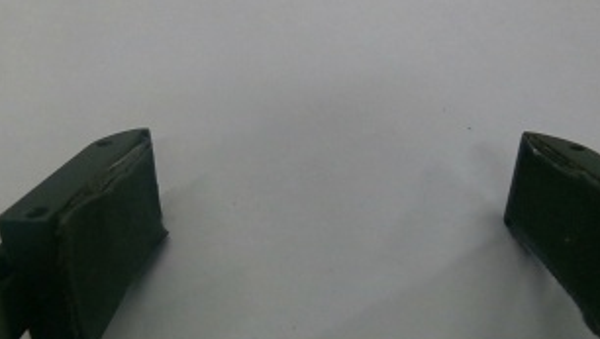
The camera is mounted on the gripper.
So which is further, pixel column 275, row 320 or pixel column 148, row 108? pixel column 148, row 108
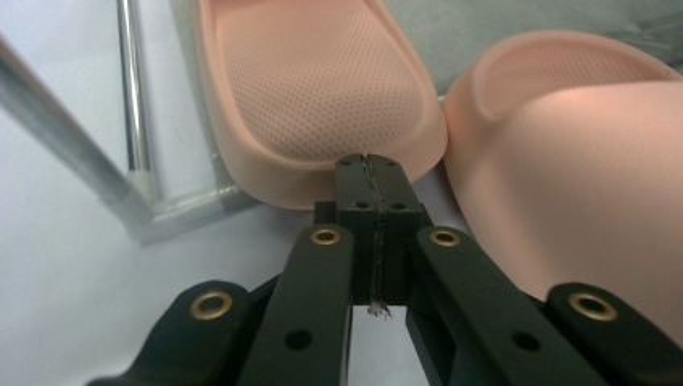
So which is further, pixel column 97, row 84 or pixel column 87, row 312? pixel column 97, row 84
